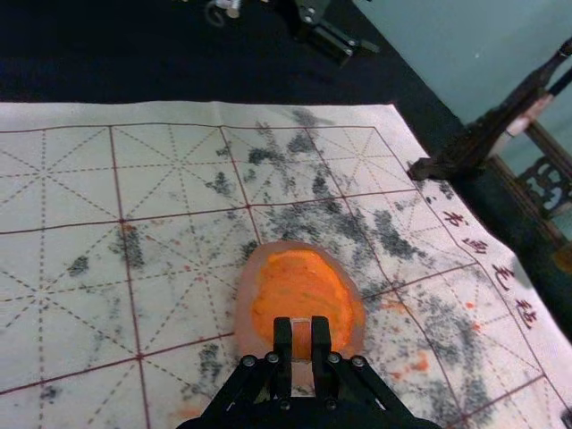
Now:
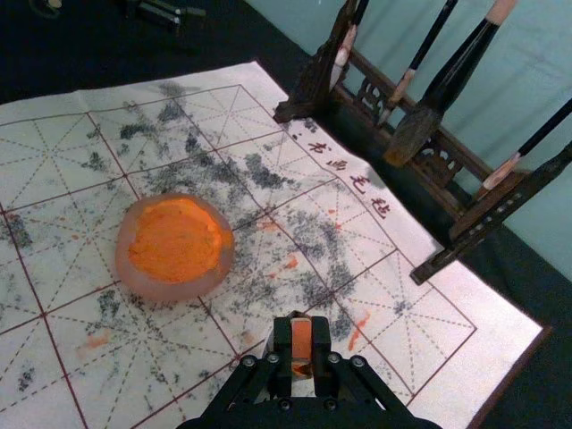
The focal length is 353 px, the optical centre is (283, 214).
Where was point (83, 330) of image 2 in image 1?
[179, 391]
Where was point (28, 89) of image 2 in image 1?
[169, 91]
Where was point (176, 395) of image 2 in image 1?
out of view
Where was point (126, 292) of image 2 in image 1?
[230, 352]
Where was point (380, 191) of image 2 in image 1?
[525, 291]
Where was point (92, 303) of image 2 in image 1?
[193, 357]
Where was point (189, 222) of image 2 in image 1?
[314, 284]
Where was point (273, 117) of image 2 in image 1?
[406, 172]
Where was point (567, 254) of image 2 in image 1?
out of view
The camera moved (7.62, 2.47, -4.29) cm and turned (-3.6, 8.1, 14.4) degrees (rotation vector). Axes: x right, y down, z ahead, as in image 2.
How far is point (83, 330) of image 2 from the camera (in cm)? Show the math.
Match in image 1: (179, 391)
Lens distortion: small
Corrected for the turn = (179, 391) rotated by (3.6, -8.1, -14.4) degrees = (173, 398)
Disparity in x = 173 - 83 = 90 px
Pixels from centre = 173 - 283 = -110 px
Depth = (focal length × move right - pixels from centre × move ahead) / disparity = (353 × 7.62 - (-110) × (-4.29)) / 90 = (2689.86 - 471.9) / 90 = 2217.96 / 90 = 24.6 cm
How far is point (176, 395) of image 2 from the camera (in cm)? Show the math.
Match in image 1: out of view, so can't triangulate
Depth by eye ≈ 23.2 cm
